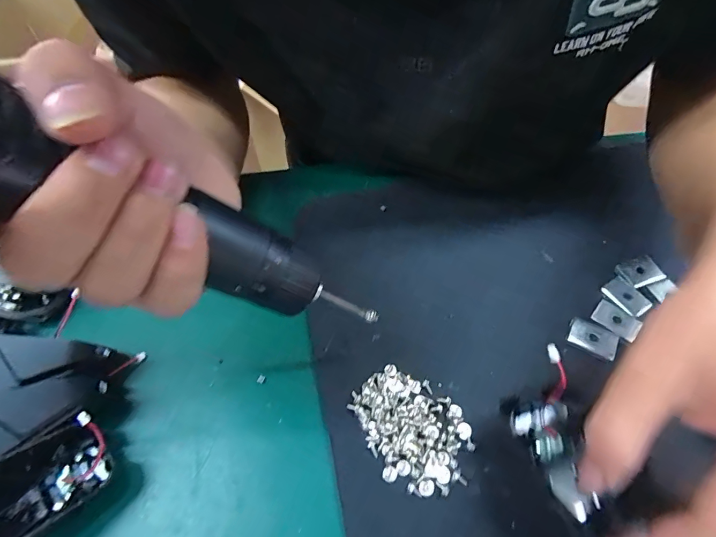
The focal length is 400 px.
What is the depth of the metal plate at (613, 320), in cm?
26.7
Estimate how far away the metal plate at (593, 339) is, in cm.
26.2
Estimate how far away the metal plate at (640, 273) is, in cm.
28.8
